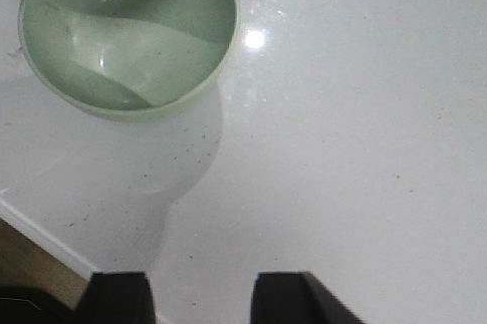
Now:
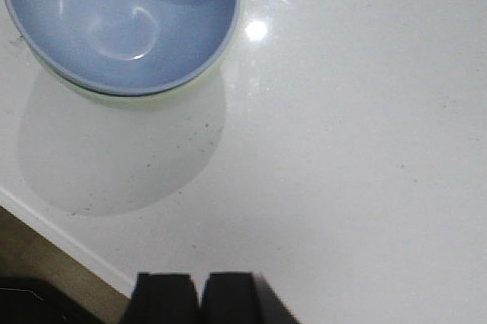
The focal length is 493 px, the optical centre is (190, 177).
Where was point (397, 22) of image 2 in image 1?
[392, 34]
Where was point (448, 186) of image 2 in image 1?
[444, 196]
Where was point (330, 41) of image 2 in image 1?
[327, 53]
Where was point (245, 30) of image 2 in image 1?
[242, 42]
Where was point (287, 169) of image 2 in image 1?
[284, 179]
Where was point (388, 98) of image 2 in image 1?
[384, 109]
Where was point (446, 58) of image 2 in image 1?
[441, 69]
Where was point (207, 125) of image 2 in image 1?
[204, 136]
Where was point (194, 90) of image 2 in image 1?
[191, 101]
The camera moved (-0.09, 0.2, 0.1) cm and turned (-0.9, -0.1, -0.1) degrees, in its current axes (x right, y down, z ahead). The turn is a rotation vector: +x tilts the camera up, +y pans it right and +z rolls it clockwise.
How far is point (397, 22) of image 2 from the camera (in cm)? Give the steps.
Same point in image 1: (392, 34)
Lens distortion: small
Without the rotation = (392, 34) rotated by (0.9, 0.1, 0.1) degrees = (394, 26)
Disparity in y = 26 - 22 = 4 px, too small to triangulate
Estimated depth ≈ 35.9 cm
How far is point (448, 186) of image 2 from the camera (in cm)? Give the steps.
Same point in image 1: (444, 196)
Lens distortion: small
Without the rotation = (444, 196) rotated by (0.9, 0.1, 0.1) degrees = (445, 189)
Disparity in x = 445 - 448 = -3 px, too small to triangulate
Estimated depth ≈ 32.6 cm
